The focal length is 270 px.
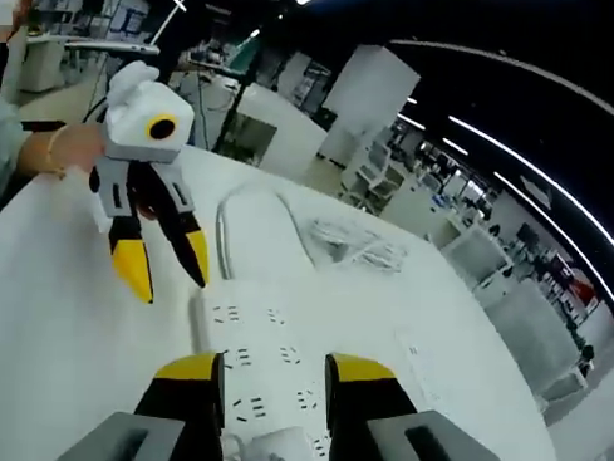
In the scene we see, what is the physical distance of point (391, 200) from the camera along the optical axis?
2951 mm

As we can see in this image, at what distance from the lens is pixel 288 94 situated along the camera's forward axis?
490.7 centimetres

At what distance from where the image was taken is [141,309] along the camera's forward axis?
0.667ft

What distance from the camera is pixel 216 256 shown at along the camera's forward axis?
0.318 metres

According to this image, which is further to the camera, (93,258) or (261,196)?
(261,196)

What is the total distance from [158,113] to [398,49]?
518.2 centimetres

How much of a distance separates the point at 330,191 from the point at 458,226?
1.580 m

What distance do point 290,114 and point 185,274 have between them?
6.398 feet

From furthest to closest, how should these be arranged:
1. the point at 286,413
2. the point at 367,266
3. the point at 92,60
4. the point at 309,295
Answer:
the point at 92,60, the point at 367,266, the point at 309,295, the point at 286,413

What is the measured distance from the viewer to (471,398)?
33.5cm

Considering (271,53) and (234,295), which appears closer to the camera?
(234,295)

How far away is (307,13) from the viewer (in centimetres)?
395.2

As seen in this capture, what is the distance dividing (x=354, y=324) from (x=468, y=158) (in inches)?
224.61

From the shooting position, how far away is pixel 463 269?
1568 millimetres

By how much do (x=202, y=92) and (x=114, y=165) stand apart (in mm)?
1817

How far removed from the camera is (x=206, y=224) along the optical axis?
36.0 centimetres

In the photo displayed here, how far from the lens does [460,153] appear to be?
15.572 feet

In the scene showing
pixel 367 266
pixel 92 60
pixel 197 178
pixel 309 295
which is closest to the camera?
pixel 309 295

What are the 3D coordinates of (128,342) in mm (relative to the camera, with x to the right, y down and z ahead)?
(-148, 95, 172)

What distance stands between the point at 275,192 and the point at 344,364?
49.4cm

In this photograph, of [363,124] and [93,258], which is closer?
[93,258]

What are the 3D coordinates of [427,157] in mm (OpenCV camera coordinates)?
(2540, -1513, 4991)

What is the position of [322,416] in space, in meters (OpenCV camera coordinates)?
(0.018, 0.160, 0.189)
